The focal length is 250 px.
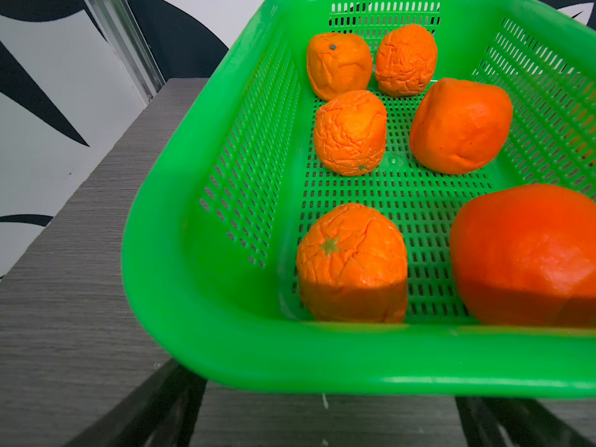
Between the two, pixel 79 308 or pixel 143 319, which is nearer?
pixel 143 319

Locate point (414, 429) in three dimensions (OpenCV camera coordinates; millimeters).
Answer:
(59, 98, 124)

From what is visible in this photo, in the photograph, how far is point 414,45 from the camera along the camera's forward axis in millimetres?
247

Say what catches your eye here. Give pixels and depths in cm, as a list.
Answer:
- green basket [345, 367]: 6.0 cm

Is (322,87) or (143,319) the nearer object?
(143,319)

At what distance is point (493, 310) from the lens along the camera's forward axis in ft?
0.39

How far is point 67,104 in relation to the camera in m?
0.33

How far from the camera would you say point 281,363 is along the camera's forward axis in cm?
6.2

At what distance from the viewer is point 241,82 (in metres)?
0.16

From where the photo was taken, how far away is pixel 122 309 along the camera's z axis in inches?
7.13

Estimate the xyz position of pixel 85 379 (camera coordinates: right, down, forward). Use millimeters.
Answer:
(-120, 83, 159)

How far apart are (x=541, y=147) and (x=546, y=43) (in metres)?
0.08

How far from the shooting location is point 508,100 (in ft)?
0.56

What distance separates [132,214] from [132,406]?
0.186ft

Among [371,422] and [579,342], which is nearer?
[579,342]

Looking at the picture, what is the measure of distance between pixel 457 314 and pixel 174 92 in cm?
42.9

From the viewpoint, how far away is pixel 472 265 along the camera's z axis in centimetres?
12.3

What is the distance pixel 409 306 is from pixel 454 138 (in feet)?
0.40
